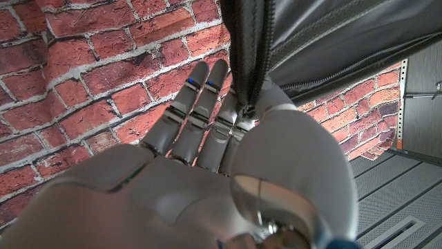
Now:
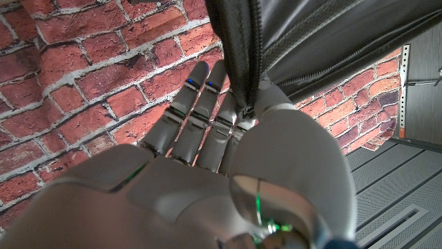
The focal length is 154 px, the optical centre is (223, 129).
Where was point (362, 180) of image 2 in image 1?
[361, 189]
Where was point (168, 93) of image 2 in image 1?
[173, 93]
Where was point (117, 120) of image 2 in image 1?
[121, 116]
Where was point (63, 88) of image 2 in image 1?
[68, 82]
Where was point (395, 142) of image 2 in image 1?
[393, 153]
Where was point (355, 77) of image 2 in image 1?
[356, 86]
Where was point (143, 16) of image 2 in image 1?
[152, 16]
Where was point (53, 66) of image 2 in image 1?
[60, 59]
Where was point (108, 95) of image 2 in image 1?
[113, 91]
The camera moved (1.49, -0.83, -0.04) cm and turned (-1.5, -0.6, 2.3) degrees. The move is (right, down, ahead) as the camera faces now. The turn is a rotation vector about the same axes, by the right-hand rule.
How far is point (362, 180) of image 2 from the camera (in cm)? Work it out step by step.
In image 1: (361, 189)
Lens distortion: small, but non-square pixels can throw off triangulation
Estimated depth ≈ 145.3 cm
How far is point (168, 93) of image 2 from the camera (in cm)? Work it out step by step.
In image 1: (173, 93)
Lens distortion: small
Corrected for the turn = (173, 93) rotated by (1.5, 0.6, -2.3) degrees = (173, 91)
Shift in x = 173 − 168 = 5 px, too small to triangulate
Estimated depth ≈ 48.6 cm
